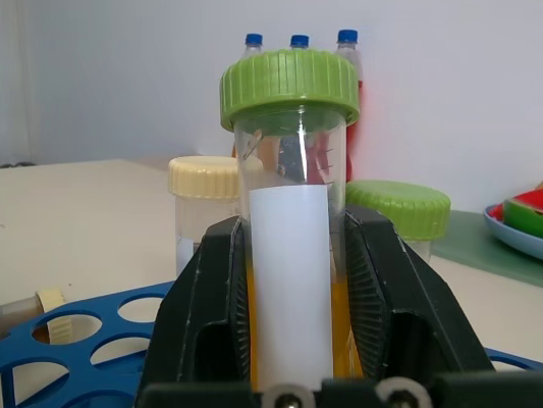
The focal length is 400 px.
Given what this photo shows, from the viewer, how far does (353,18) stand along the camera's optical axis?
2.170 feet

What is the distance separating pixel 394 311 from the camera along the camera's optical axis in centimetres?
6.4

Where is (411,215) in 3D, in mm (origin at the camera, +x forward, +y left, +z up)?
(103, -35, -3)

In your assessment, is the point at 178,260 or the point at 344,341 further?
the point at 178,260

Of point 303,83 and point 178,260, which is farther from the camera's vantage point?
point 178,260

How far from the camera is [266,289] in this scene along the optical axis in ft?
0.284

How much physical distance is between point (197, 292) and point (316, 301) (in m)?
0.028

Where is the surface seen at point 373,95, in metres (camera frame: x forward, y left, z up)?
(0.667, -0.165, 0.175)

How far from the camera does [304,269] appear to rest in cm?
8.5

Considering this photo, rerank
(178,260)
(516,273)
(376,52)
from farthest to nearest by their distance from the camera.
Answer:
1. (376,52)
2. (516,273)
3. (178,260)

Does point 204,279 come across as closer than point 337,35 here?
Yes

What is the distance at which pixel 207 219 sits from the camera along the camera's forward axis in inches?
5.89

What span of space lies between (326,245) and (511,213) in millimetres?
433

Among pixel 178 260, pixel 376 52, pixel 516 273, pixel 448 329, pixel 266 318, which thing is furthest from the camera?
pixel 376 52

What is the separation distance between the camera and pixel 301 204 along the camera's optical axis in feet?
0.281

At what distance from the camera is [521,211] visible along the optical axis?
1.407 ft

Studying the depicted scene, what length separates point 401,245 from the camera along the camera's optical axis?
8.2 cm

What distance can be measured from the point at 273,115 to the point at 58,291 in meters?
0.190

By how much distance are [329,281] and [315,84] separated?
0.137 feet

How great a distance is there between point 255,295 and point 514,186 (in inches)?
23.28

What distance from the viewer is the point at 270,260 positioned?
0.284 ft

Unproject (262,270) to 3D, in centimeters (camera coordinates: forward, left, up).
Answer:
(8.7, 0.2, -1.5)

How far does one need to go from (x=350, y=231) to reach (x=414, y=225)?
22 mm
